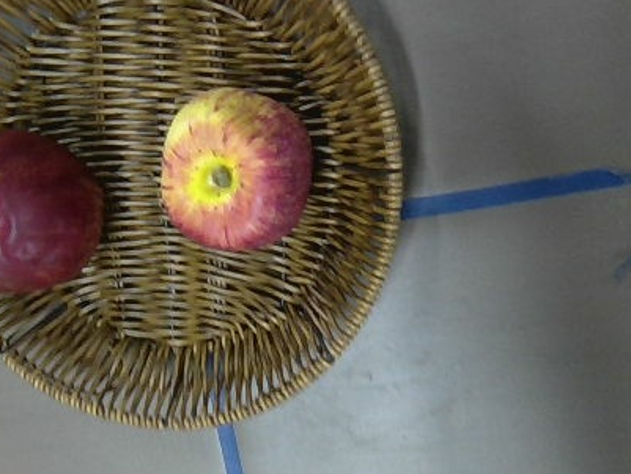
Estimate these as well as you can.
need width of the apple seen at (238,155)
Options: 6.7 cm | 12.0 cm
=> 6.7 cm
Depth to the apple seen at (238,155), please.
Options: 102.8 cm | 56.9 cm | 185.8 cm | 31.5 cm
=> 31.5 cm
